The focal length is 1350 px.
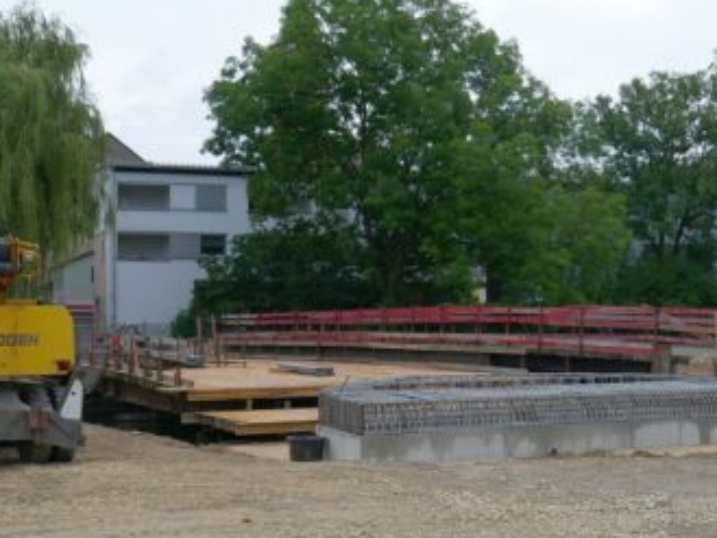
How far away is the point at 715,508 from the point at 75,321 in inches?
369

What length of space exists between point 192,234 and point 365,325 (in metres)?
18.5

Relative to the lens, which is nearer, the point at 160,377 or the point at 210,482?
the point at 210,482

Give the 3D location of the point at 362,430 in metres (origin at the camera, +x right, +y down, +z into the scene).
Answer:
(0.05, 1.92, 15.93)

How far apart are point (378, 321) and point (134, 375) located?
10.7 metres

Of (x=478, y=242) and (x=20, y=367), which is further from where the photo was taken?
(x=478, y=242)

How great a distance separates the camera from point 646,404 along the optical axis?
17.7 metres

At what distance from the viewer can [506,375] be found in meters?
22.9

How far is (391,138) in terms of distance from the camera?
4289 cm

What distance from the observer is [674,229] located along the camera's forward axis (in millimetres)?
56369

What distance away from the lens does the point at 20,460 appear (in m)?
17.0

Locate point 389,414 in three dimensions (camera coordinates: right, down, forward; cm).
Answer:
(37, 174, 1598)

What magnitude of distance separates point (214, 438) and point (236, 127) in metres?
23.7

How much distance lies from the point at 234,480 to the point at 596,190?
125 feet

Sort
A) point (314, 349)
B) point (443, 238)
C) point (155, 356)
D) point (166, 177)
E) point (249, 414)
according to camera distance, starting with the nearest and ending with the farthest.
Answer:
1. point (249, 414)
2. point (155, 356)
3. point (314, 349)
4. point (443, 238)
5. point (166, 177)

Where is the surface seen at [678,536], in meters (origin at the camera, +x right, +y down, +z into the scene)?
(2.56, 2.14, 10.53)

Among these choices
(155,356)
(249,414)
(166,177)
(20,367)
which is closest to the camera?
(20,367)

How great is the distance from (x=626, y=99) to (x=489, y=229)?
17224mm

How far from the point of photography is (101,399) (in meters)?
29.1

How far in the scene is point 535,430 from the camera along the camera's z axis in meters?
16.6

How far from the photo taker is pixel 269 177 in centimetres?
4498

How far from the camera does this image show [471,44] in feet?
148

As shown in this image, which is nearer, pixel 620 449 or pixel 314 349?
pixel 620 449
